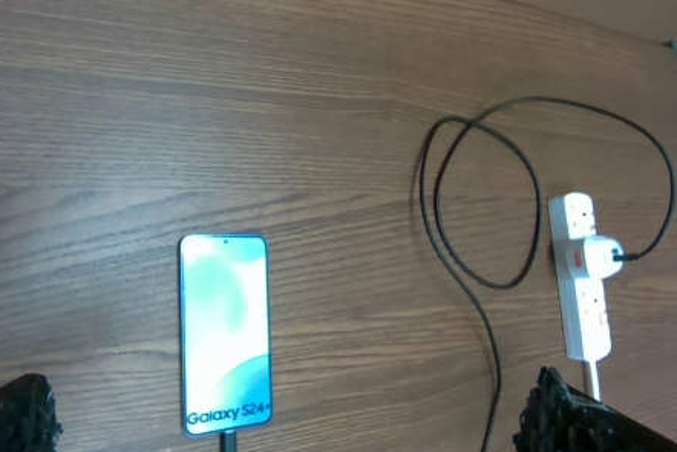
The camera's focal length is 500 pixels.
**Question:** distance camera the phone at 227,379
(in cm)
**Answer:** 40.4 cm

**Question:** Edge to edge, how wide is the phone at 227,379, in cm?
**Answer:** 7.3 cm

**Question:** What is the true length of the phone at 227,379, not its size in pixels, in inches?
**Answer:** 6.3 in

